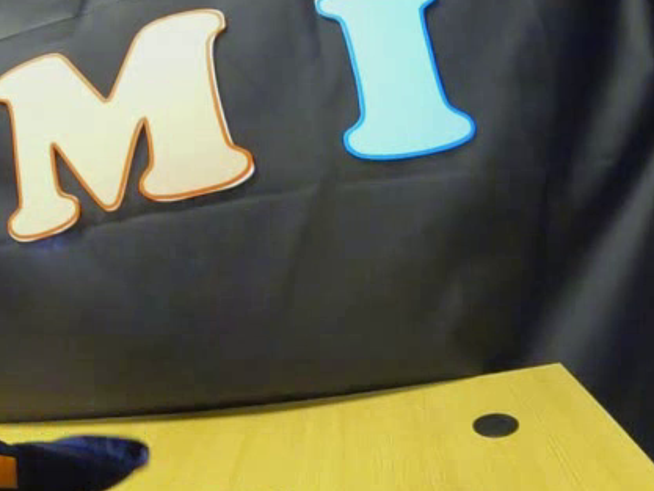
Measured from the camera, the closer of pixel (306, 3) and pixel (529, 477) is pixel (529, 477).
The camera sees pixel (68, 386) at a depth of 709 mm.
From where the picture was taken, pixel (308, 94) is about 637 mm away.
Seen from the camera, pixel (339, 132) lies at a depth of 636 mm.
